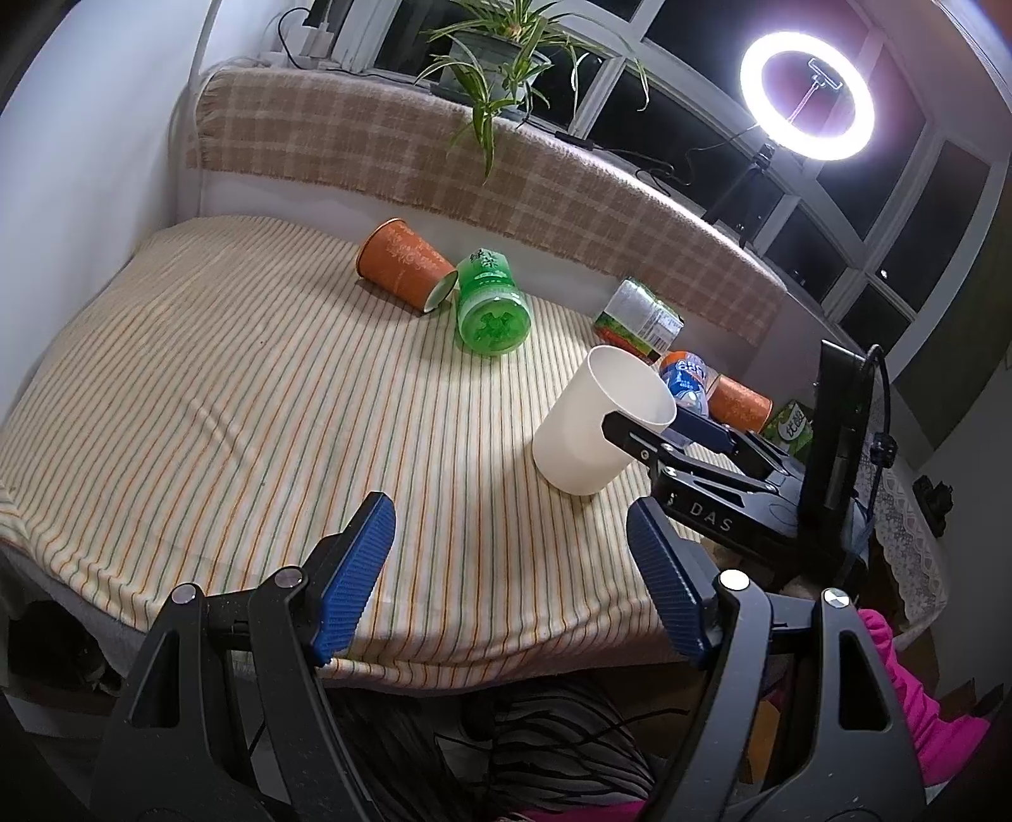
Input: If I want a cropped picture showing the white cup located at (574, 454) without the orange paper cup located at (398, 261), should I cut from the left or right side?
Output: Left.
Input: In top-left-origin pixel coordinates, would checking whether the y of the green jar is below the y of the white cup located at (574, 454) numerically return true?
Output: Yes.
